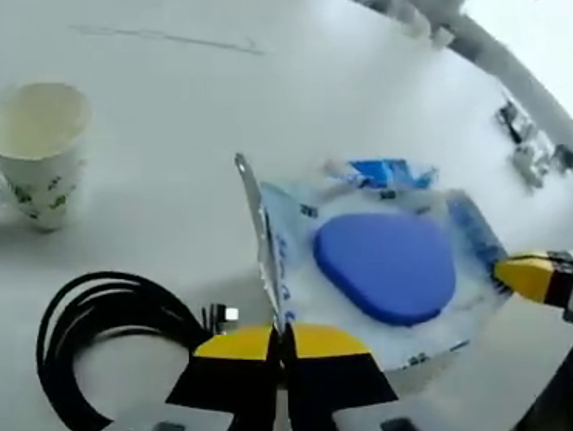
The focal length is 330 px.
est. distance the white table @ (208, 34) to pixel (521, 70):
2345 mm.
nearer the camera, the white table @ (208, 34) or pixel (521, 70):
The white table @ (208, 34).
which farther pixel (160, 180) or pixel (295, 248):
Pixel (160, 180).
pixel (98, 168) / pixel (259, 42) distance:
347 mm.
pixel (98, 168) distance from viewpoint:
233 mm.
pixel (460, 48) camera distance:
2004 mm.
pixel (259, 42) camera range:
464 mm.
